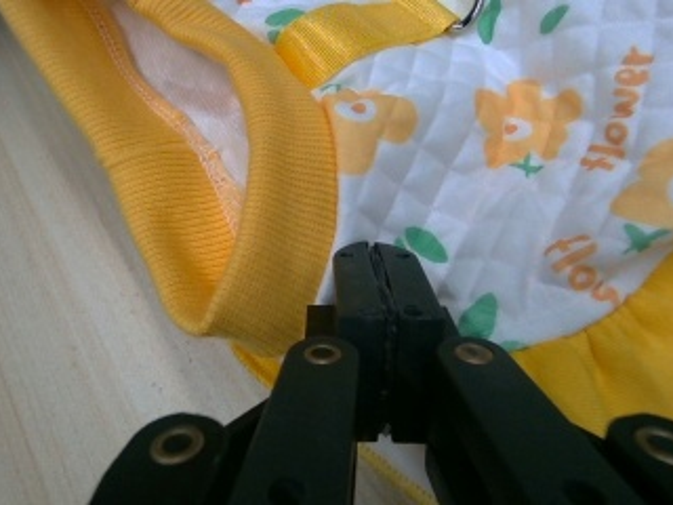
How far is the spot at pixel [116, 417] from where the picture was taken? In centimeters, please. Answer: 12 centimeters.
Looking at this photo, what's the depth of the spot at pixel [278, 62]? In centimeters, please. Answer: The depth is 10 centimeters.
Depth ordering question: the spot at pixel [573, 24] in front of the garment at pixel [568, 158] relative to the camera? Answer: No.
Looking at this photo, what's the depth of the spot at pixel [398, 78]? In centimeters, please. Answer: Estimated at 10 centimeters.
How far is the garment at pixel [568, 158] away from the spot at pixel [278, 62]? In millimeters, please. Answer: My estimate is 64 millimeters.
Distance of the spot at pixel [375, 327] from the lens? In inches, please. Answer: Looks like 3 inches.
